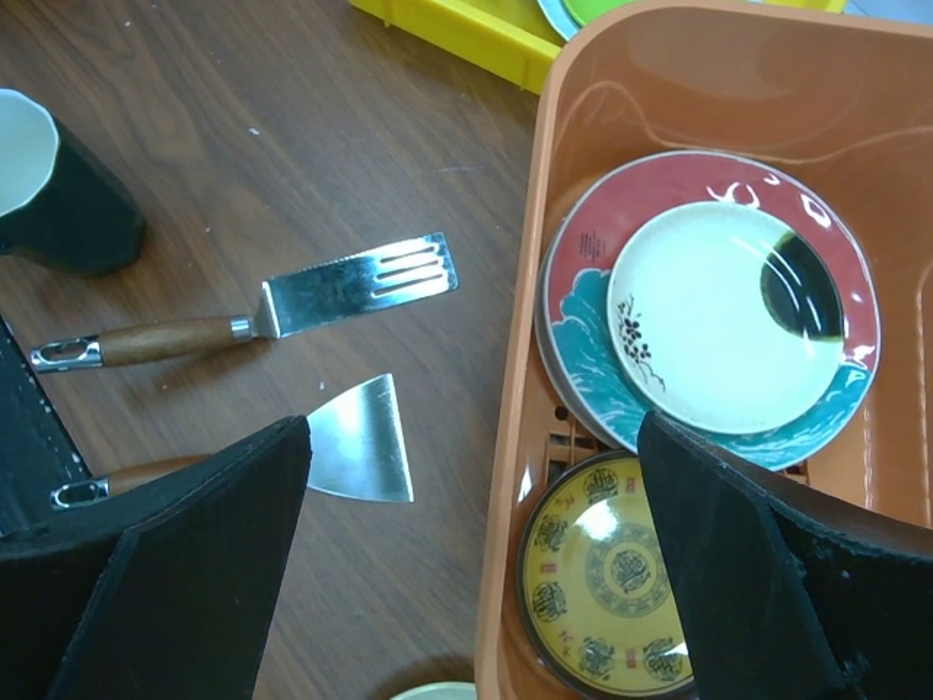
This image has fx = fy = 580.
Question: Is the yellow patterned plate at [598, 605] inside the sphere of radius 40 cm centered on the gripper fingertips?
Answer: Yes

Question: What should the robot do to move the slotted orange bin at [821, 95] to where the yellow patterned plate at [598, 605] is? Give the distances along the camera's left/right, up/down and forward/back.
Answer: Left: 12.4 cm; down: 30.0 cm; forward: 2.1 cm

